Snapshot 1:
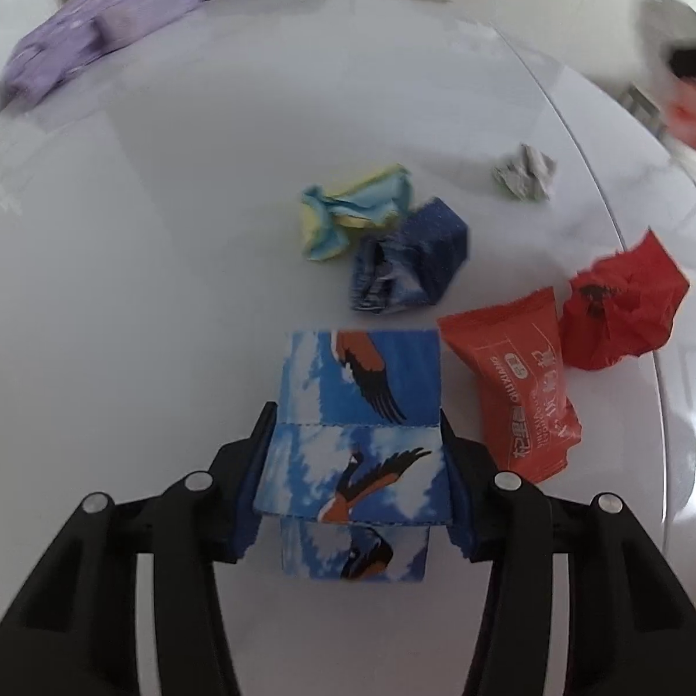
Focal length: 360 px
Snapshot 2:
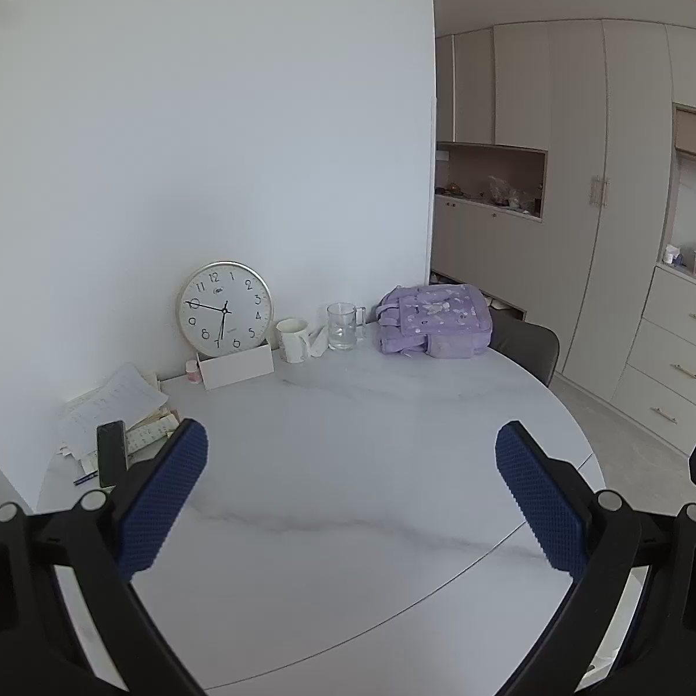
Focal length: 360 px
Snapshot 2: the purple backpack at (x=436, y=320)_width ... 34 cm
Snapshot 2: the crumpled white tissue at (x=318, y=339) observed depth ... 102 cm
